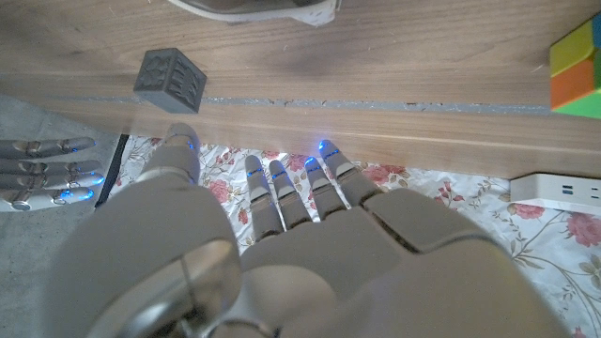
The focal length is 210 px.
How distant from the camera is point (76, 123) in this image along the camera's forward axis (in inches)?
29.41

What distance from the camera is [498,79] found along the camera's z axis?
197 millimetres

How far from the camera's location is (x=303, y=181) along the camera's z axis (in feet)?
1.800

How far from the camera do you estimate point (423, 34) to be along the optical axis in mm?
169

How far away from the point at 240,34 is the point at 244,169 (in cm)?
44.3

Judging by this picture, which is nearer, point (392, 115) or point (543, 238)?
point (392, 115)

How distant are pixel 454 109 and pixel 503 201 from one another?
0.312 metres

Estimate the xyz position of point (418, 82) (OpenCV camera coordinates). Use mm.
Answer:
(128, -88, 220)

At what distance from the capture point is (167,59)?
250 mm

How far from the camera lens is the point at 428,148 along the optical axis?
371 mm

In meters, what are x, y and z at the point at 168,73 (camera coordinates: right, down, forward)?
(-0.149, -0.107, 0.245)

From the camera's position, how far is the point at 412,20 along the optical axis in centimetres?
16.0

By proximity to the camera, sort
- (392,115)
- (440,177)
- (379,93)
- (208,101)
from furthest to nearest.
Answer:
(440,177)
(208,101)
(392,115)
(379,93)

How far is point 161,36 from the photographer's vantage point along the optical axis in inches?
9.22

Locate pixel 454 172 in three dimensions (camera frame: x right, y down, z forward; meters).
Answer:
(0.344, -0.003, 0.455)

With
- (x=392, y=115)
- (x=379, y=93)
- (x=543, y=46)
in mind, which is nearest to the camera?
(x=543, y=46)

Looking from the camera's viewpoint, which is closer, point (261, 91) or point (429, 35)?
point (429, 35)

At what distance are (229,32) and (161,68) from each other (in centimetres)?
10.3

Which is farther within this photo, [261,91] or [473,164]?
[473,164]

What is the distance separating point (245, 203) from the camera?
603mm

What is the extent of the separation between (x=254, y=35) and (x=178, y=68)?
0.111 metres

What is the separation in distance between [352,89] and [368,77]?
2.8 cm

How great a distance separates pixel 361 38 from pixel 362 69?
0.131ft
